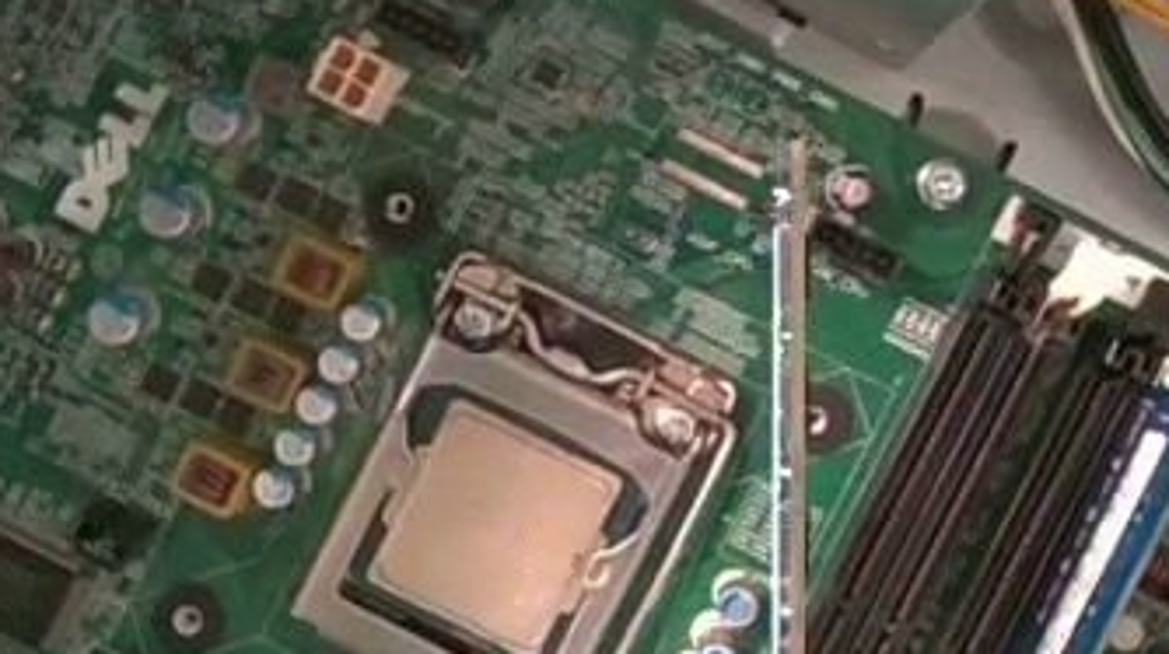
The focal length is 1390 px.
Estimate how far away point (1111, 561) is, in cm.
19.8
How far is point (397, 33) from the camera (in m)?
0.218
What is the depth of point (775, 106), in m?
0.228
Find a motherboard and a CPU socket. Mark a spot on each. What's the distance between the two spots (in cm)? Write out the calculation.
Motherboard: pixel (278, 526), depth ≈ 22.5 cm
CPU socket: pixel (544, 466), depth ≈ 21.9 cm
Difference across the image ≈ 4.5 cm
Depth difference = 22.5 - 21.9 = 0.6 cm
Total distance = sqrt(difference across the image^2 + depth difference^2) = sqrt(4.5^2 + 0.6^2) = 4.5 cm
